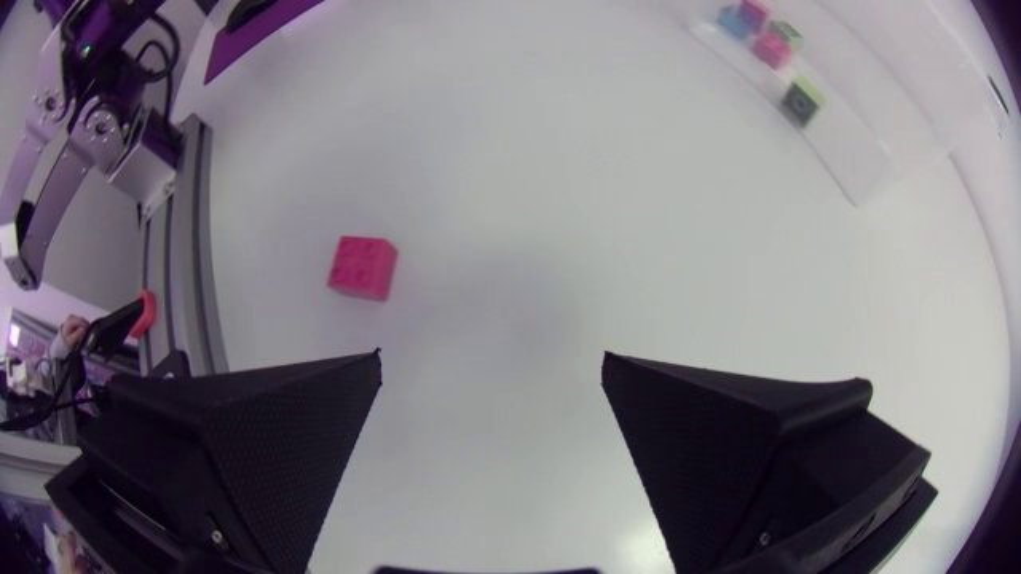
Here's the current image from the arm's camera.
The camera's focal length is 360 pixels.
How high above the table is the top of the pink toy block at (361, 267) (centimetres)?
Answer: 1.7 cm.
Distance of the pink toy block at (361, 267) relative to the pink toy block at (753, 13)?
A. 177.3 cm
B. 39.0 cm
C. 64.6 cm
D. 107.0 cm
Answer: B. 39.0 cm
